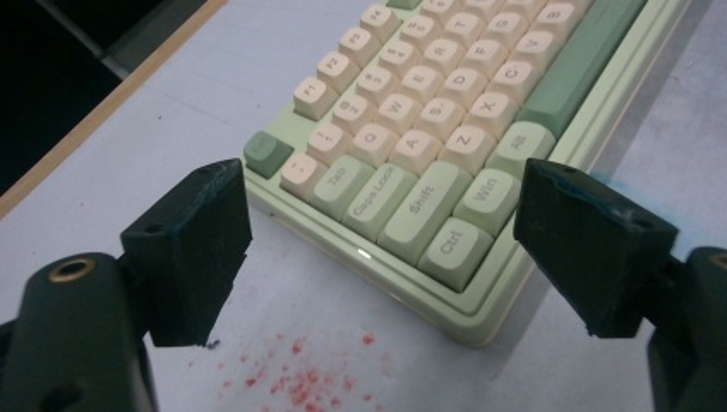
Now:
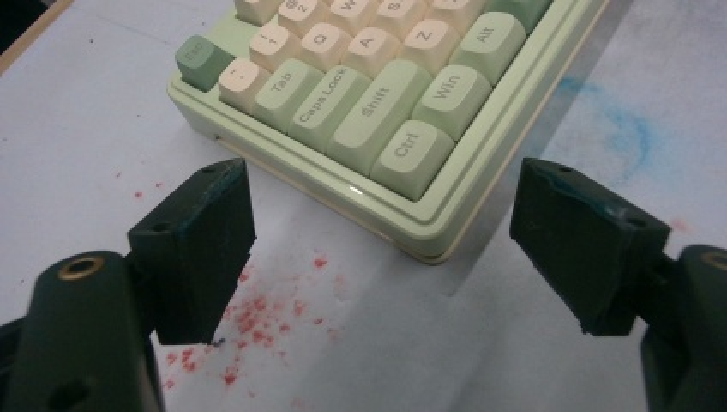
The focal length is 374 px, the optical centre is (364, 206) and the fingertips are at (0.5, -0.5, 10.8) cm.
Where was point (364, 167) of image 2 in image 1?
[412, 258]
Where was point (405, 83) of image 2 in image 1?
[448, 184]
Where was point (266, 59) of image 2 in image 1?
[323, 154]
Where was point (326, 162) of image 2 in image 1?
[376, 251]
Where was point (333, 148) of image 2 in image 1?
[384, 240]
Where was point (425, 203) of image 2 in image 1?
[468, 295]
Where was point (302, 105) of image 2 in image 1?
[356, 199]
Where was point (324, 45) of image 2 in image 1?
[374, 143]
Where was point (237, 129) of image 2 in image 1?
[296, 215]
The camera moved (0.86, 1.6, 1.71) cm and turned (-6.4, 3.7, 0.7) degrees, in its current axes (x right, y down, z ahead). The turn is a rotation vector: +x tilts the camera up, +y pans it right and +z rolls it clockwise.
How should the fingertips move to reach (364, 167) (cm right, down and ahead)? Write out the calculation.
Same point in image 1: (412, 258)
Lens distortion: small
Corrected for the turn = (412, 258) rotated by (6.4, -3.7, -0.7) degrees = (388, 215)
Disparity in y = 215 - 167 = 48 px
Pixels from centre = 215 - 206 = 9 px
Depth = (focal length * move down - pixels from centre * move ahead) / disparity = (374 * 1.6 - 9 * 1.71) / 48 = (598.4 - 15.39) / 48 = 583.01 / 48 = 12.1 cm
Right of the camera = (x - centre x) * depth / focal length = (364 - 364) * 12.1 / 374 = 0.0 cm
Down from the camera = (y - centre y) * depth / focal length = (167 - 206) * 12.1 / 374 = -1.3 cm
From the fingertips = (right, down, depth) - fingertips = (0.0, -1.3, 12.1) - (0.5, -0.5, 10.8) = (-0.5, -0.8, 1.3) cm
Between the fingers? no
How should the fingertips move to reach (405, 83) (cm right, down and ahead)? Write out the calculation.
Same point in image 1: (448, 184)
Lens distortion: small
Corrected for the turn = (448, 184) rotated by (6.4, -3.7, -0.7) degrees = (423, 141)
Disparity in y = 141 - 83 = 58 px
Pixels from centre = 141 - 206 = -65 px
Depth = (focal length * move down - pixels from centre * move ahead) / disparity = (374 * 1.6 - (-65) * 1.71) / 58 = (598.4 - (-111.15)) / 58 = 709.55 / 58 = 12.2 cm
Right of the camera = (x - centre x) * depth / focal length = (405 - 364) * 12.2 / 374 = 1.3 cm
Down from the camera = (y - centre y) * depth / focal length = (83 - 206) * 12.2 / 374 = -4.0 cm
From the fingertips = (right, down, depth) - fingertips = (1.3, -4.0, 12.2) - (0.5, -0.5, 10.8) = (0.8, -3.5, 1.4) cm
Between the fingers? no
